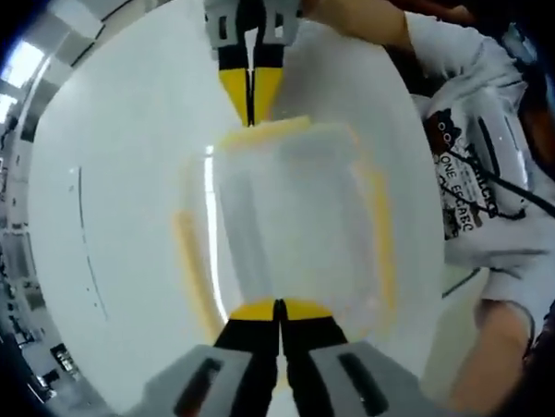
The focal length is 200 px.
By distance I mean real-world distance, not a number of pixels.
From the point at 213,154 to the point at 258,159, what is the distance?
5.1 centimetres

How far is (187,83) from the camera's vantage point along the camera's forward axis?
208mm

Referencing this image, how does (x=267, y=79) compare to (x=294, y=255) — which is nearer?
(x=267, y=79)

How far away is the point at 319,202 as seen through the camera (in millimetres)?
199

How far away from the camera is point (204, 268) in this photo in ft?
0.670

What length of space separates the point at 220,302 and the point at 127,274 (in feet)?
0.501

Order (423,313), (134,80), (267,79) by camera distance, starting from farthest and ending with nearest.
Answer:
(134,80)
(423,313)
(267,79)

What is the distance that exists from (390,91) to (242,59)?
20.1 centimetres

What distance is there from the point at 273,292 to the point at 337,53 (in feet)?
1.054

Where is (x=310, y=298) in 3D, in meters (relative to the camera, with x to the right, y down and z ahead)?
(0.037, 0.099, 0.198)

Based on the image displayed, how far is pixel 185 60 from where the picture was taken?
210 millimetres

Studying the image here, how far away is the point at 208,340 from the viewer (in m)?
0.204

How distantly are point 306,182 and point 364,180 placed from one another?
0.214ft

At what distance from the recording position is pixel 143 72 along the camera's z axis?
8.47 inches

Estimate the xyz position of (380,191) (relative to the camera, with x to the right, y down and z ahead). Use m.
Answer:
(0.115, -0.018, 0.195)

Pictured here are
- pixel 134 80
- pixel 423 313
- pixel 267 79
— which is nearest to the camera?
pixel 267 79

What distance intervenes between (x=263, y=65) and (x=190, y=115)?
0.439ft

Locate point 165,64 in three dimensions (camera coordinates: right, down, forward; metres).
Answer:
(-0.182, -0.235, 0.212)

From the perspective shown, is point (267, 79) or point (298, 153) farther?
point (298, 153)

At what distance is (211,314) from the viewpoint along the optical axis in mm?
203

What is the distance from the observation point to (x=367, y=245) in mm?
196

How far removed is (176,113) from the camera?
0.208 m
